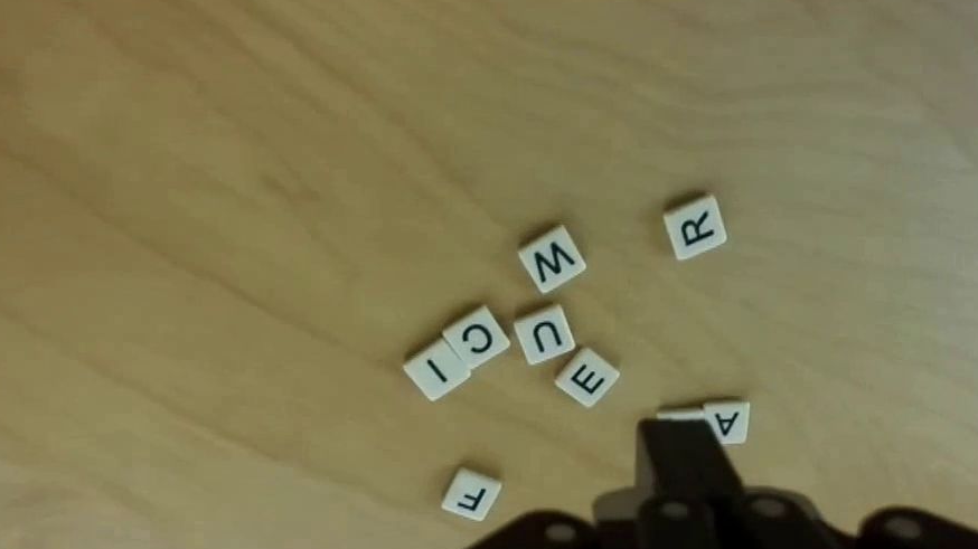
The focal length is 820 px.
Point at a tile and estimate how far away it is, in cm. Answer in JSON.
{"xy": [692, 221], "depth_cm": 29.0}
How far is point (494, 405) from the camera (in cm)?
31.4
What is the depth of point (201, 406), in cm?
30.0
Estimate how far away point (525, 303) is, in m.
0.299
